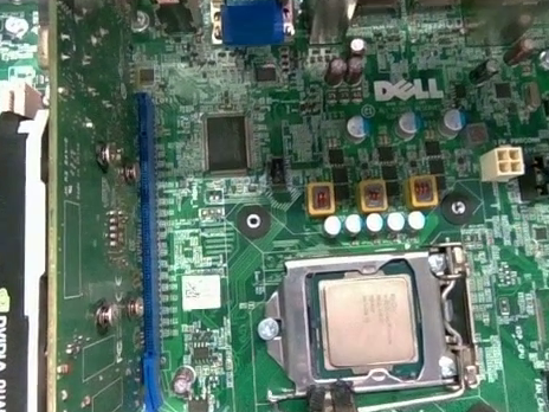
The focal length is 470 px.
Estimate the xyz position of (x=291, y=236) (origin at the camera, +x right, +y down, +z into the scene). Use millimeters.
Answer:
(6, 11, 168)

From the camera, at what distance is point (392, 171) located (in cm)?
17.2

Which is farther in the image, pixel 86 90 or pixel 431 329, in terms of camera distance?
pixel 431 329

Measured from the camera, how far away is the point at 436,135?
0.571 ft

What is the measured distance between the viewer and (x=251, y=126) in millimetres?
173

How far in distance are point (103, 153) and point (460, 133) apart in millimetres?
126

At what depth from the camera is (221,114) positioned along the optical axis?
17.3 centimetres

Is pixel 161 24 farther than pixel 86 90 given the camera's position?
Yes

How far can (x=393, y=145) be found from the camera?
0.568 ft

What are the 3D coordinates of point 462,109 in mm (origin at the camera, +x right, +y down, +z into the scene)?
(72, -37, 175)

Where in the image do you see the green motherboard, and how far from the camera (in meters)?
(409, 123), 0.166 meters

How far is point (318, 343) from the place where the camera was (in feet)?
0.525

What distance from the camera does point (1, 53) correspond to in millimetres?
175

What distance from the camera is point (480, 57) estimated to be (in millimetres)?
178

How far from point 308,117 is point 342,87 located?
18mm

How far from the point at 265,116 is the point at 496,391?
129 millimetres

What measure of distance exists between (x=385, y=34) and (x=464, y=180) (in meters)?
0.064
